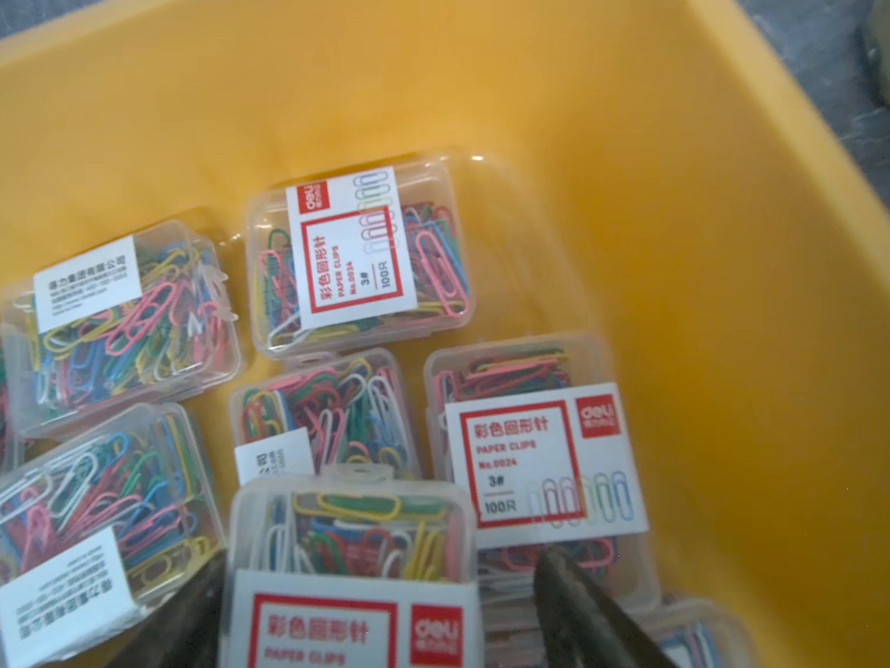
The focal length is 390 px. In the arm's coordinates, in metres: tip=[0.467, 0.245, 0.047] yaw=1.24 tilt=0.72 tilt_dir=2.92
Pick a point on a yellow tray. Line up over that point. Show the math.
Yellow tray: at (675, 218)
Spot straight below the gripper: (391, 567)
Offset right in the picture ≈ 0.069 m
Offset up in the picture ≈ 0.076 m
Picture right, in the arm's axes = (cos(yaw), sin(yaw)) = (cos(1.24), sin(1.24)) = (0.325, 0.946)
Picture up, in the arm's axes = (-sin(yaw), cos(yaw)) = (-0.946, 0.325)
Move = offset right · picture right + offset up · picture up = 0.069 · (0.325, 0.946) + 0.076 · (-0.946, 0.325) = (-0.049, 0.090) m
New position = tip + move = (0.467, 0.245) + (-0.049, 0.090) = (0.418, 0.335) m
Distance to move = √((-0.049)² + 0.090²) = 0.102 m
Lined up to begin with (within 0.02 m)? 0.102 ≥ 0.02, so no
